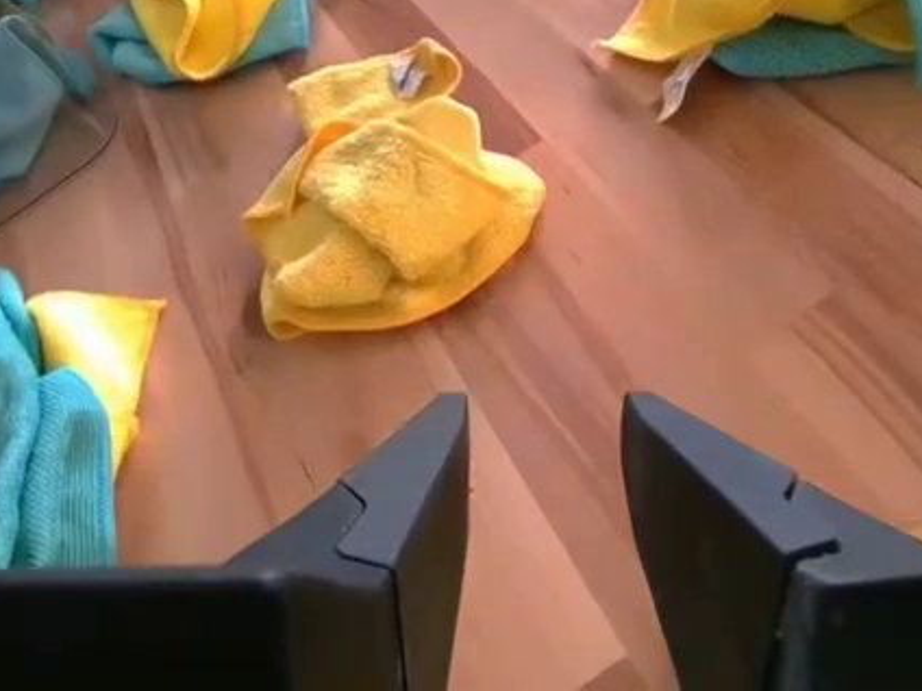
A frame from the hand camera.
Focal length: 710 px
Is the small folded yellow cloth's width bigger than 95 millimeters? yes
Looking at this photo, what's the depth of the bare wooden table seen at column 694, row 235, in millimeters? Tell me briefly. 272 millimeters from the camera.
